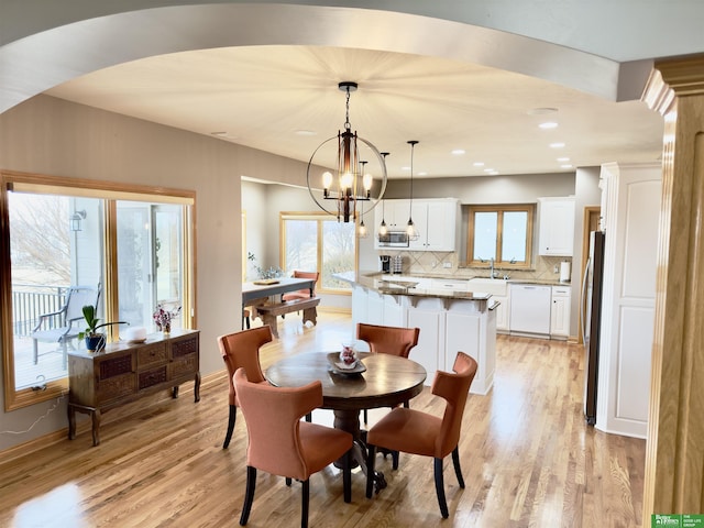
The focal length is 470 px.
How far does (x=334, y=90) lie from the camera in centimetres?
338

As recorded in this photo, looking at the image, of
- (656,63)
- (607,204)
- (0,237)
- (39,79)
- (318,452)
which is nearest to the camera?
(656,63)

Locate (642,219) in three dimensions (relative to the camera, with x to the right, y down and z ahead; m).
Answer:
(2.35, -0.36, 3.77)

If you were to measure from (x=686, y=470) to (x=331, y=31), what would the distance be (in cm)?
170

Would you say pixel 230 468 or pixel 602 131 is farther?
pixel 602 131

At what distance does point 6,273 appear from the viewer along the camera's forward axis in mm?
3391

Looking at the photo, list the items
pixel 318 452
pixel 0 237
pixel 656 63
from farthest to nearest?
pixel 0 237 → pixel 318 452 → pixel 656 63

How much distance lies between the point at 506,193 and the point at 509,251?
41.6 inches

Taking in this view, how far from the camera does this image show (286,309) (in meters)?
7.60

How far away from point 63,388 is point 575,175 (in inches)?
295

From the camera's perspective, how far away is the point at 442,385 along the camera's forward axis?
2.72m

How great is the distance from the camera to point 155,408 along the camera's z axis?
4520 millimetres

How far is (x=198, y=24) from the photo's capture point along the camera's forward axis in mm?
1595

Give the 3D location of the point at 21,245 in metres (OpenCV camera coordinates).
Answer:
(-2.55, -0.14, 3.59)

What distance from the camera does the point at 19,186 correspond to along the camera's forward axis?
3.41 meters

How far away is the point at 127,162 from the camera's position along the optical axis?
13.9 feet

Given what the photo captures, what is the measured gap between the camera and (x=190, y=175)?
4.91 metres

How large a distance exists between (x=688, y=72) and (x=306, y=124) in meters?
3.59

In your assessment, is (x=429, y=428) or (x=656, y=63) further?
(x=429, y=428)

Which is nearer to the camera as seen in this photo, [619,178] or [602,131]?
[619,178]

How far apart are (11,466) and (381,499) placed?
269 centimetres

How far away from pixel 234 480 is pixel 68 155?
2842mm

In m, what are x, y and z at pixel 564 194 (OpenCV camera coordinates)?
(3.58, -1.18, 7.83)
